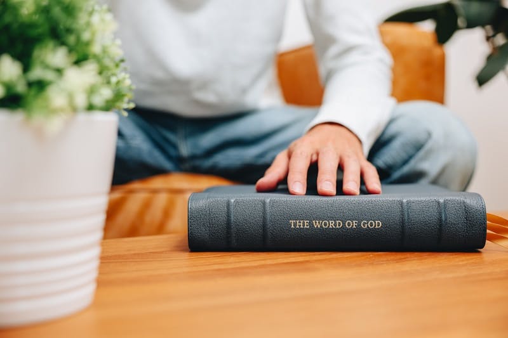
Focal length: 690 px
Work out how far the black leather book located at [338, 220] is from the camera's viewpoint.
Roughly 23.8 in

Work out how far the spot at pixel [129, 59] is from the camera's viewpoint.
Roughly 36.1 in

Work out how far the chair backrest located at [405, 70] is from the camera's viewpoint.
Roughly 47.7 in

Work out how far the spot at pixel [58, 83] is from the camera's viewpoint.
Roughly 17.4 in

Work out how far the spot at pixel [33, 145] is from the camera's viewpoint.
Roughly 18.0 in

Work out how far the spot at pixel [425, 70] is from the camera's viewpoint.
Roughly 48.2 in

